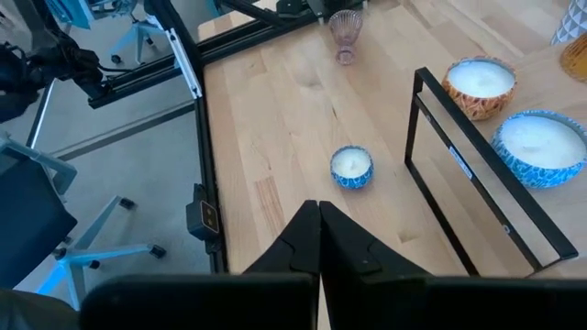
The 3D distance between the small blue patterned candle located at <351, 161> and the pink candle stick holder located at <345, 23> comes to 0.33 metres.
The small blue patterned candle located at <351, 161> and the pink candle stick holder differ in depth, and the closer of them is the small blue patterned candle.
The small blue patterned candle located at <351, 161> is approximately 0.06 metres in width.
